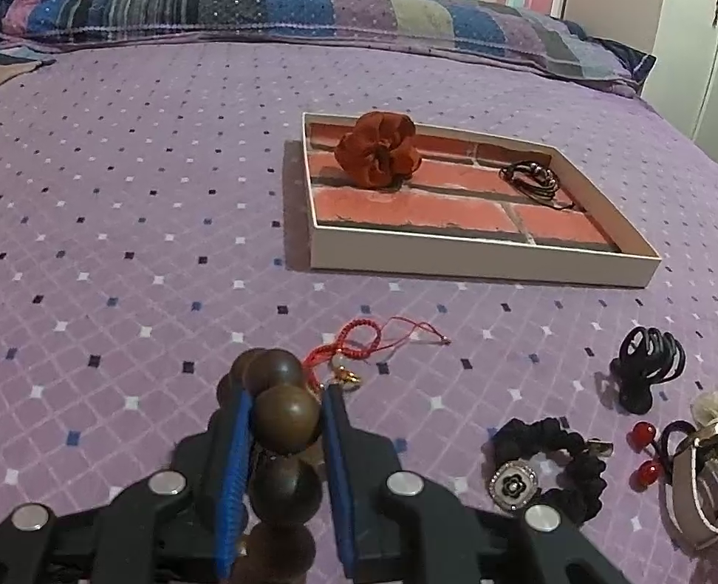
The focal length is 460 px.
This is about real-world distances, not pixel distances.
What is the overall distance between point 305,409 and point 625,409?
26.0 cm

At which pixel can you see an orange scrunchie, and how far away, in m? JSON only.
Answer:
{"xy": [377, 148], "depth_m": 0.415}

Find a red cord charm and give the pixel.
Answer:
(356, 348)

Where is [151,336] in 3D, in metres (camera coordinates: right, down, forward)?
(-0.120, 0.027, 0.245)

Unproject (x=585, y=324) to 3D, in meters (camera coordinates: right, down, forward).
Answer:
(0.182, 0.026, 0.331)

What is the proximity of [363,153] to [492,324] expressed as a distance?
0.20 m

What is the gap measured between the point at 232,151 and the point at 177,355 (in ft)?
0.97

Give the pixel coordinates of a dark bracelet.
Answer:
[534,178]

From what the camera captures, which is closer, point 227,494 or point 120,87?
point 227,494

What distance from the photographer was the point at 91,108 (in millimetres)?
518

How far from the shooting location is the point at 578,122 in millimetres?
821

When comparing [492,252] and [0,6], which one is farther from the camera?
[0,6]

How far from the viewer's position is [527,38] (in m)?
1.15

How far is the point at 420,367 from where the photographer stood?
0.27 meters

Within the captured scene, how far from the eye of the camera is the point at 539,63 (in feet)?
3.82

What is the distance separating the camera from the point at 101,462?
0.585ft

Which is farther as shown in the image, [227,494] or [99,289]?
[99,289]

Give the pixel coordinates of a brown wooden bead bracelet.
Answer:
[282,422]

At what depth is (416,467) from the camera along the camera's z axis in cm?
21.5

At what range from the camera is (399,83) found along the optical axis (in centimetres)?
77.4

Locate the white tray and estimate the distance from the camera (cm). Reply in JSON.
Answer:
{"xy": [473, 262], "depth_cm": 33.9}

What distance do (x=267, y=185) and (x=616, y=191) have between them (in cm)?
49.7
